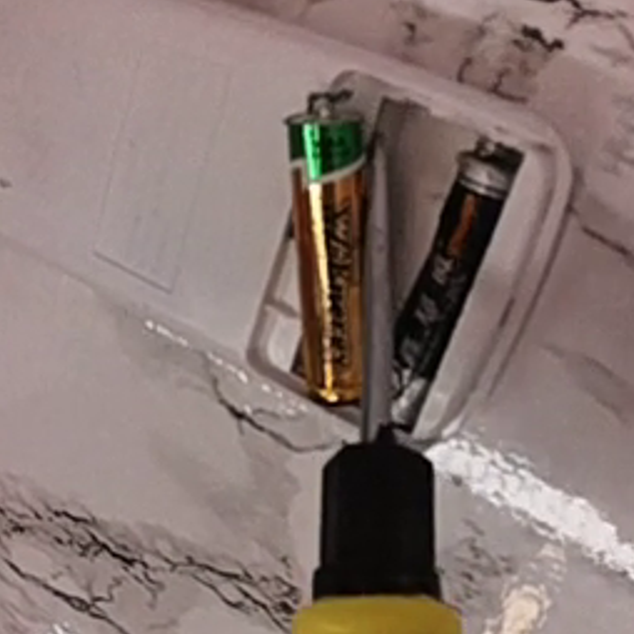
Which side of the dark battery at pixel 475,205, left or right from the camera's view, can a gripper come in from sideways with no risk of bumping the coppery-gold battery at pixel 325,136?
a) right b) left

a

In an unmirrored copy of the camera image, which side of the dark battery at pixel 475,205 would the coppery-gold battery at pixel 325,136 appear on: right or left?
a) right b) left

b

